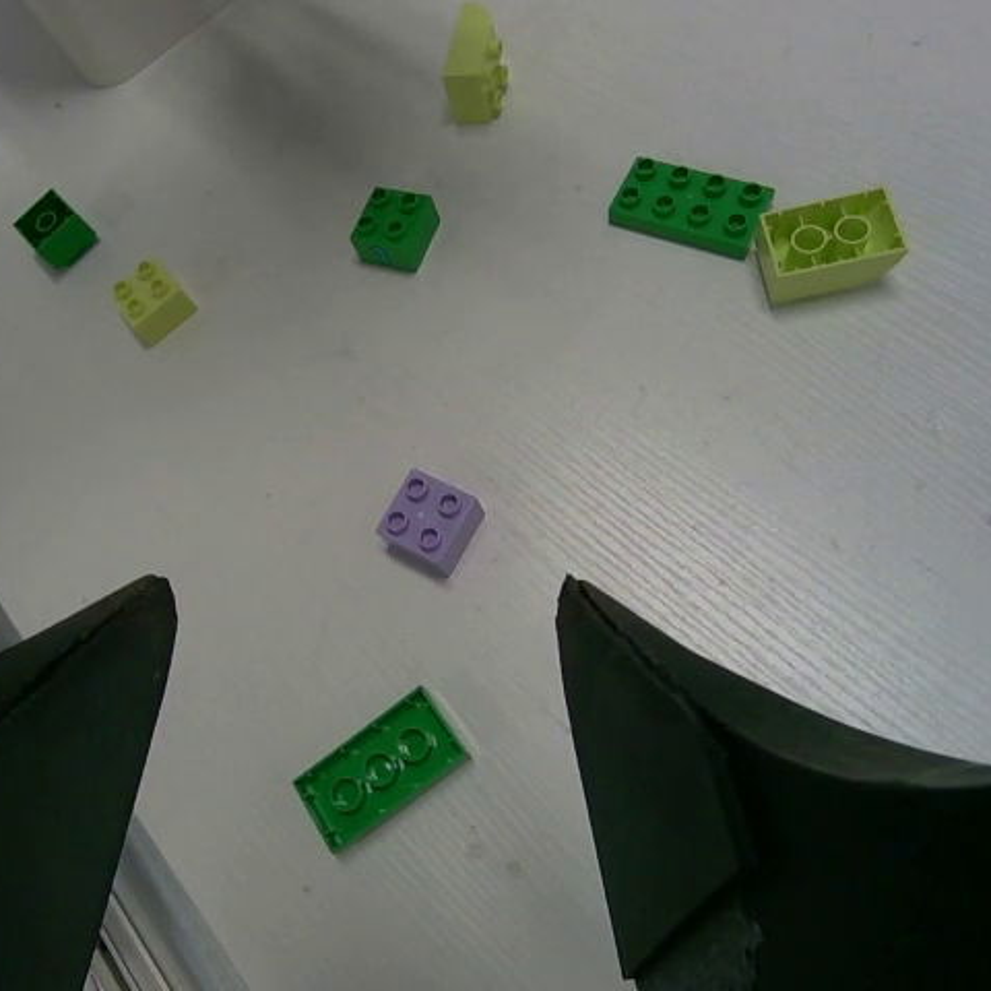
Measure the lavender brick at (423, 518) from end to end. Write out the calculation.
Actual size ≈ 3.6 cm
Opposite edges: (392, 500), (467, 544)
Apparent size = √((467 − 392)² + (544 − 500)²) = 87 px
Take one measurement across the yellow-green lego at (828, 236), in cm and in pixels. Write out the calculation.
Actual size ≈ 3.7 cm
Opposite edges: (820, 200), (841, 289)
Apparent size = √((841 − 820)² + (289 − 200)²) = 91 px
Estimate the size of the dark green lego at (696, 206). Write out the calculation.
Actual size ≈ 6.2 cm
Opposite edges: (619, 186), (757, 223)
Apparent size = √((757 − 619)² + (223 − 186)²) = 143 px
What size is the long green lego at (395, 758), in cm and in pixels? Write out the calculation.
Actual size ≈ 6.3 cm
Opposite edges: (313, 820), (444, 723)
Apparent size = √((444 − 313)² + (820 − 723)²) = 163 px
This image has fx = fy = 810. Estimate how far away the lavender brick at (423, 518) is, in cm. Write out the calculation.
Depth = focal length × actual size ÷ apparent size = 810 × 3.6 ÷ 87 = 33.5 cm
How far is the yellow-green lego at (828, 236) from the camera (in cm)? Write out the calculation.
Depth = focal length × actual size ÷ apparent size = 810 × 3.7 ÷ 91 = 32.9 cm
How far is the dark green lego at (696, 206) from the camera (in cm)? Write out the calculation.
Depth = focal length × actual size ÷ apparent size = 810 × 6.2 ÷ 143 = 35.1 cm
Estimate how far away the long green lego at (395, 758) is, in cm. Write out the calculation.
Depth = focal length × actual size ÷ apparent size = 810 × 6.3 ÷ 163 = 31.3 cm
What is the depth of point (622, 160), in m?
0.38
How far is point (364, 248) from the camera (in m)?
0.40
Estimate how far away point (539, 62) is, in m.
0.42
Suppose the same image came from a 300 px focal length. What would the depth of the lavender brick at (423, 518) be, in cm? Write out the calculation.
Depth = focal length × actual size ÷ apparent size = 300 × 3.6 ÷ 87 = 12.4 cm
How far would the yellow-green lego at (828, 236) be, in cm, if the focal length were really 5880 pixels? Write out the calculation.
Depth = focal length × actual size ÷ apparent size = 5880 × 3.7 ÷ 91 = 239.1 cm
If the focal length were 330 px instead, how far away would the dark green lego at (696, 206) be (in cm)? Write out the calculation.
Depth = focal length × actual size ÷ apparent size = 330 × 6.2 ÷ 143 = 14.3 cm
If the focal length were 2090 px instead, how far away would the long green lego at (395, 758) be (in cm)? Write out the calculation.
Depth = focal length × actual size ÷ apparent size = 2090 × 6.3 ÷ 163 = 80.8 cm
